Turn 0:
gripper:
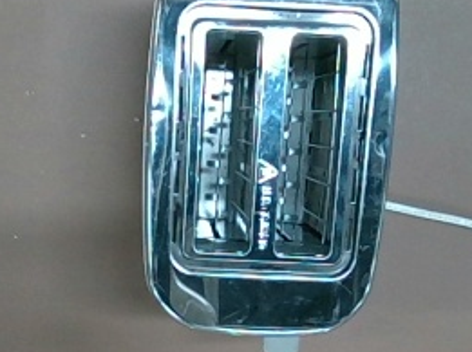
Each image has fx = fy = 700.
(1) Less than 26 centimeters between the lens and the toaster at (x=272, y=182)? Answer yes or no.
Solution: No.
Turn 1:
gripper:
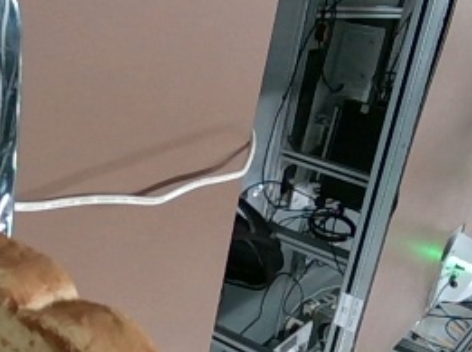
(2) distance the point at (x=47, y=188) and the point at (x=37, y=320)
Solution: 42.8 centimeters.
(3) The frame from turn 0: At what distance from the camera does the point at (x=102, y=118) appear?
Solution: 61.5 centimeters.
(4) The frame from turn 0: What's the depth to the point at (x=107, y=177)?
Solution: 61.9 centimeters.
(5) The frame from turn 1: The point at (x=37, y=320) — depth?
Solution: 15.3 centimeters.
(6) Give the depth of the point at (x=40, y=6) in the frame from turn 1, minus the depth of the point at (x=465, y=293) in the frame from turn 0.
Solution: -14.6 centimeters.
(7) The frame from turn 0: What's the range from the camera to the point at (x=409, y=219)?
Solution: 64.7 centimeters.
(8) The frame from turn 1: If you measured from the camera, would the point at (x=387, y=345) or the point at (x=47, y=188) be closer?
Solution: The point at (x=47, y=188).
